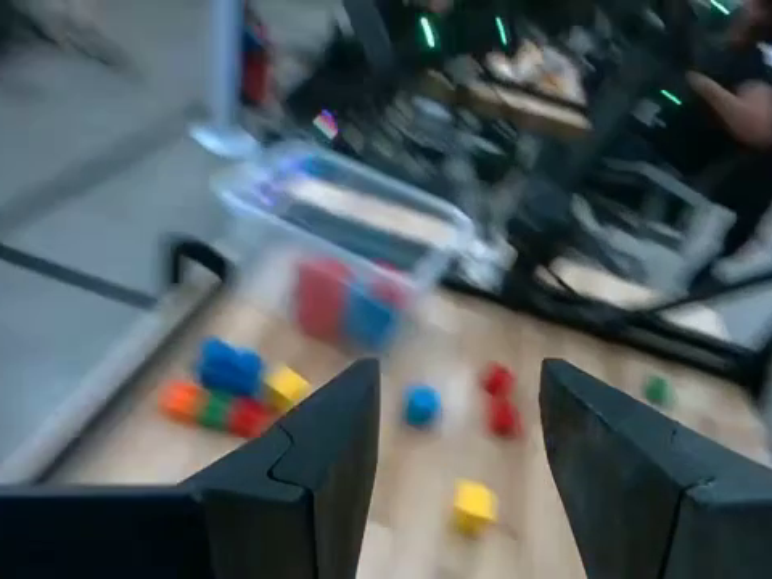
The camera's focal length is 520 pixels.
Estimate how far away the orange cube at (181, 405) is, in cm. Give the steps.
Real size ≈ 3.7 cm
Edge pixels: (175, 419), (193, 383)
Apparent size = √((193 − 175)² + (419 − 383)²) = 40 px
Depth = focal length × real size / apparent size = 520 × 3.7 / 40 = 48.1 cm
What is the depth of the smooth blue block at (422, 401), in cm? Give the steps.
Real size ≈ 4.5 cm
Edge pixels: (422, 385), (422, 427)
Apparent size = 427 − 385 = 42 px
Depth = focal length × real size / apparent size = 520 × 4.5 / 42 = 55.7 cm
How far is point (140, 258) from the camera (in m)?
1.970
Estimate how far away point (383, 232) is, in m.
0.822
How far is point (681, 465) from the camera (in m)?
0.063
